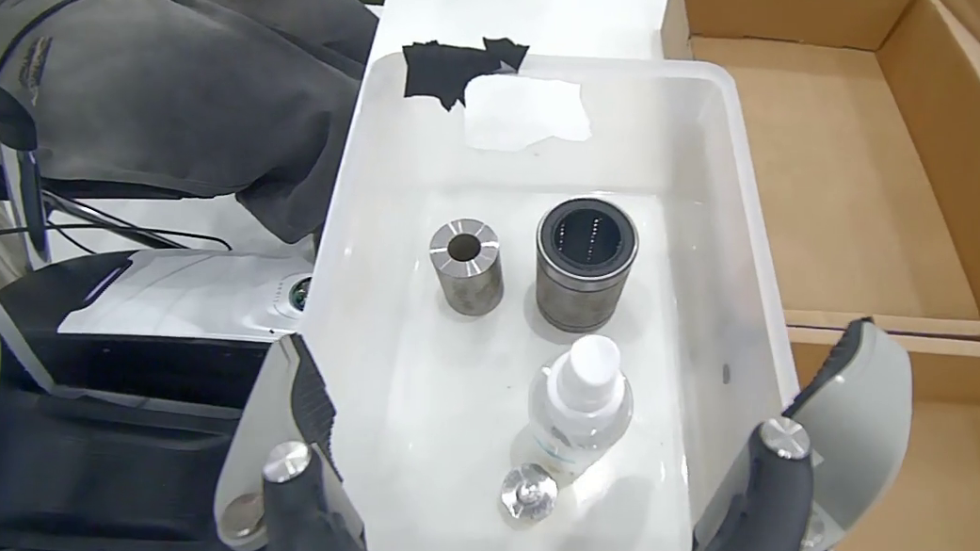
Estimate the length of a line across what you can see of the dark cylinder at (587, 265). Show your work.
Actual size ≈ 4.6 cm
Edge pixels: (537, 264), (631, 266)
Apparent size = √((631 − 537)² + (266 − 264)²) = 94 px
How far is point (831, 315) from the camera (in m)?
0.214
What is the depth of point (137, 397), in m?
0.595
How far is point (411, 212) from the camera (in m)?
0.311
